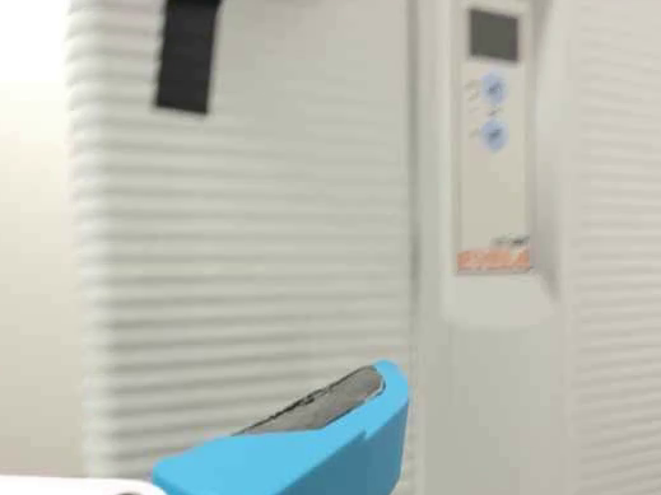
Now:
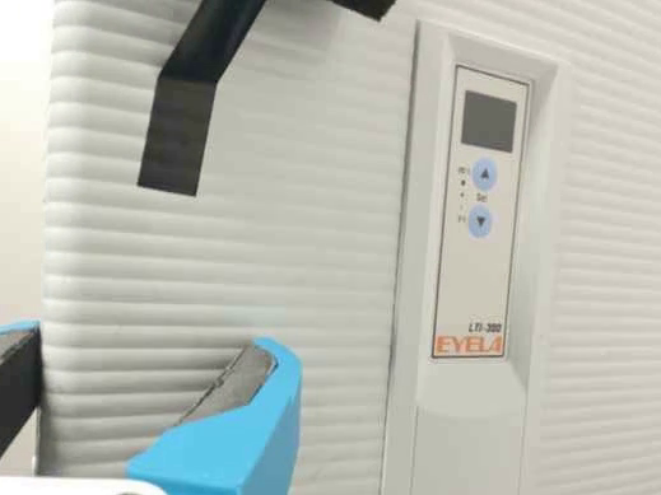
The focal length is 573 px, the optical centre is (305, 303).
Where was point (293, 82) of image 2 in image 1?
out of view
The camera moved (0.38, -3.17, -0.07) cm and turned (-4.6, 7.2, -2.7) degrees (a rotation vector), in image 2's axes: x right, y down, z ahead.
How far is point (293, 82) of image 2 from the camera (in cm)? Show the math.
In image 1: out of view, so can't triangulate
Depth ≈ 12.3 cm
